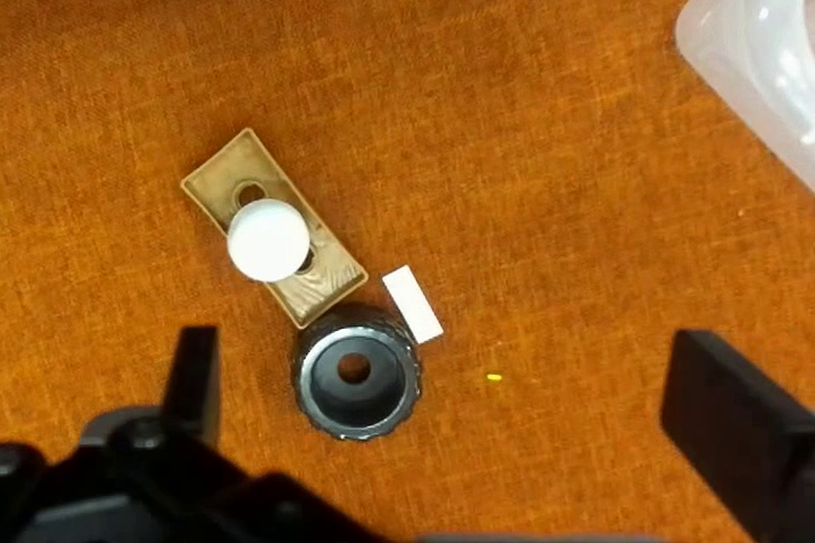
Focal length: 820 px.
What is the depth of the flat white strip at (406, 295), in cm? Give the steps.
Physical size ≈ 3.9 cm
Opposite edges: (393, 271), (431, 339)
Size in the image = √((431 − 393)² + (339 − 271)²) = 78 px
Distance = focal length × physical size ÷ size in the image = 820 × 3.9 ÷ 78 = 41.0 cm
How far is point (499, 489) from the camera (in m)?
0.417
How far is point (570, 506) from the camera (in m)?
0.418
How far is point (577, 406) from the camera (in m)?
0.407
